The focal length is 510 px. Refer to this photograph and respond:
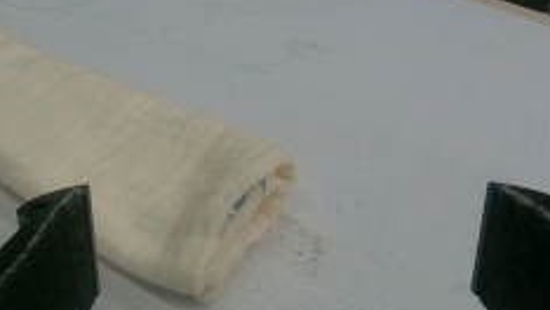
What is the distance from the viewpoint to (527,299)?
8.8 cm

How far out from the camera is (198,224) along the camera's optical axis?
6.58 inches

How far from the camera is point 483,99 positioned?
0.30 m

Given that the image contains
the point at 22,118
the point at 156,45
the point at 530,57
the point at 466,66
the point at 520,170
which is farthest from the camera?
the point at 530,57

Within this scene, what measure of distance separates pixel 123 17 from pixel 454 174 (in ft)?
0.68

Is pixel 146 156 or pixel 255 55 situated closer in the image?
pixel 146 156

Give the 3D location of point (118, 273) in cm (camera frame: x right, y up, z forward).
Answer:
(-5.5, -4.2, 17.5)

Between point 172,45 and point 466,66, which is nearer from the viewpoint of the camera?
point 172,45

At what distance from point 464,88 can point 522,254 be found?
0.771 ft

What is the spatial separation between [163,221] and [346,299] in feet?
0.23

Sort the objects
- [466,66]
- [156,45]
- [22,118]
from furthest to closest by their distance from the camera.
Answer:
[466,66] → [156,45] → [22,118]

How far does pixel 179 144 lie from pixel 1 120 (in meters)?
0.07

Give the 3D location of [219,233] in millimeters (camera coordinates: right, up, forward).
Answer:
(-19, -26, 168)

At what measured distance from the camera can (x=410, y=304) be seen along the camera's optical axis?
7.37 inches

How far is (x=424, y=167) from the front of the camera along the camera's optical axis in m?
0.25

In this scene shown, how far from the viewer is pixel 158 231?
0.562ft

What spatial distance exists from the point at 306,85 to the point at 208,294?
147mm

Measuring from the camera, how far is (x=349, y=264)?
196 millimetres

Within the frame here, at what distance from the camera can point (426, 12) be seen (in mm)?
378

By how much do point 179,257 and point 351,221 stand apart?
83mm

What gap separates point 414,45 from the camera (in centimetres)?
33.9

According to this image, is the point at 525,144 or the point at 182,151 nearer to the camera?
the point at 182,151

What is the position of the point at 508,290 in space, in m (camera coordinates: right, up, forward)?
(0.042, -0.024, 0.093)
